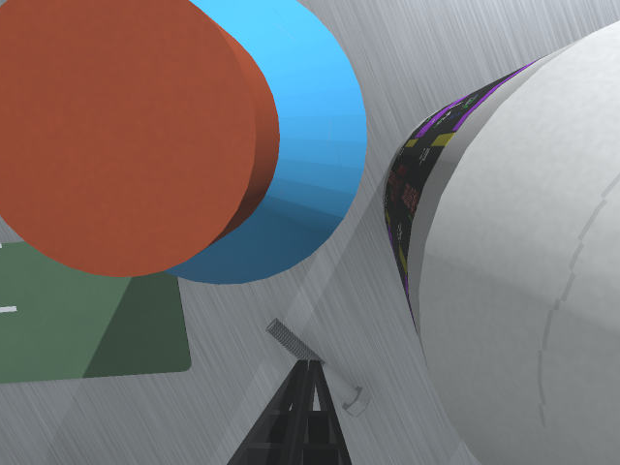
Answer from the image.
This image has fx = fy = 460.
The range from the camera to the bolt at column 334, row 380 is 6.3 in.
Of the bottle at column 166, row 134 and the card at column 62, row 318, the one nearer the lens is the bottle.
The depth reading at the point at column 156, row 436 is 7.1 in.
